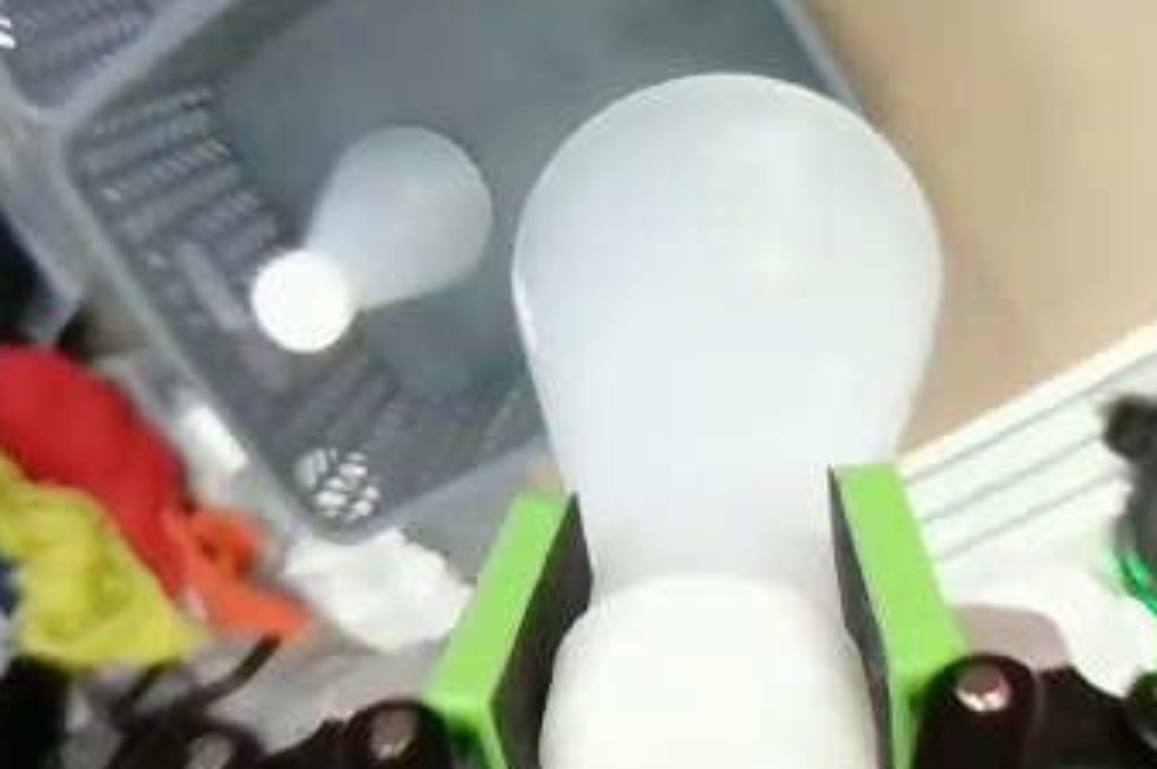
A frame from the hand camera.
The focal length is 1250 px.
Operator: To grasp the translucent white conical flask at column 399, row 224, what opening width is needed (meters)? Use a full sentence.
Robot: To grasp the translucent white conical flask at column 399, row 224, the gripper must open about 0.065 m.
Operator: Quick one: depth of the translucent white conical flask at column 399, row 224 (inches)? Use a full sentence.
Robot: The distance between the lens and the translucent white conical flask at column 399, row 224 is 21.3 in.
